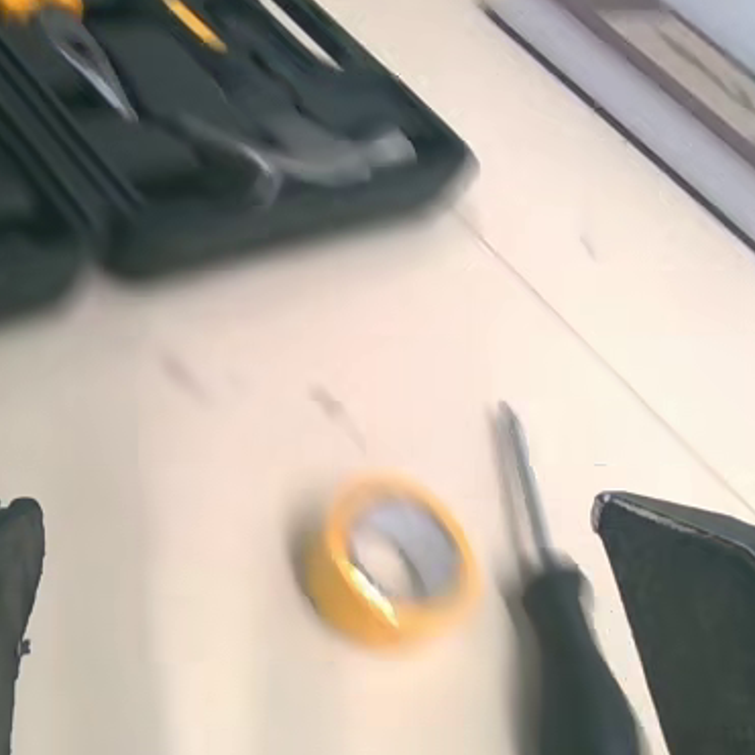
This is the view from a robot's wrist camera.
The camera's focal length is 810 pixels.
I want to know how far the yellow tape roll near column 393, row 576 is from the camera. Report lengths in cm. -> Approx. 21.6 centimeters
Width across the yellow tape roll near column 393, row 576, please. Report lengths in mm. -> Approx. 42 millimeters
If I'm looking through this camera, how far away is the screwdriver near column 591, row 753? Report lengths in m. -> Approx. 0.195 meters
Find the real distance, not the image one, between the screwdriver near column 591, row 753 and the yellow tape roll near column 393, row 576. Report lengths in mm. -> Approx. 64 millimeters
